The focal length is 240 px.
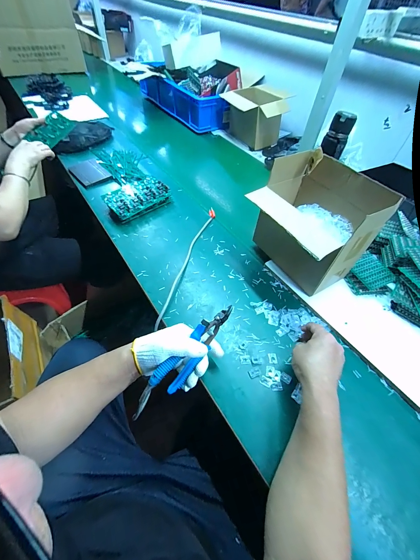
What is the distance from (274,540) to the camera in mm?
293

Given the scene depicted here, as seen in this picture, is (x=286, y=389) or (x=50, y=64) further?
(x=50, y=64)

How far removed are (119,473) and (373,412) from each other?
46.1cm

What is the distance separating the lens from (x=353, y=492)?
36.8 centimetres

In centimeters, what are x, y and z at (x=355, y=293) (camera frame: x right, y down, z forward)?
(35.1, 3.1, 58.7)

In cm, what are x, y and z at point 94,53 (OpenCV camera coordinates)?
(-85.5, -167.6, 180.4)

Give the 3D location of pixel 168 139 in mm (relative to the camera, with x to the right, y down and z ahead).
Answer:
(-203, -682, 1184)

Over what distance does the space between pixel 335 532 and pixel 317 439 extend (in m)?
0.089

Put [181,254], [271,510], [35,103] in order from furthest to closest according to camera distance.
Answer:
[35,103]
[181,254]
[271,510]

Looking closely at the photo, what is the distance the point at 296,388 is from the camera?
0.451 meters

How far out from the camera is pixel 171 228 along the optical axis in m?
0.716

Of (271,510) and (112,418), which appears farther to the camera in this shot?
(112,418)

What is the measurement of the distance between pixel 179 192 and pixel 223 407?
2.186 feet

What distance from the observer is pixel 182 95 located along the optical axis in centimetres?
110.1

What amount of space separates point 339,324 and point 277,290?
15.0cm

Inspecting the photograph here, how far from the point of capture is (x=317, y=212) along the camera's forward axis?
585 mm

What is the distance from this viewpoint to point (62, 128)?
83.0cm

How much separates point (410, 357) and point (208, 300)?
0.436 m

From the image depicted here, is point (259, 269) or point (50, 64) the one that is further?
point (50, 64)

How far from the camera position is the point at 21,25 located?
4.266 feet

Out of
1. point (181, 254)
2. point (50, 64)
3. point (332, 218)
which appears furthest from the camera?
point (50, 64)

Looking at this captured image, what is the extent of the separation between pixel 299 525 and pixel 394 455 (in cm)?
22.7

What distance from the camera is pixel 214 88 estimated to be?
1.068 metres
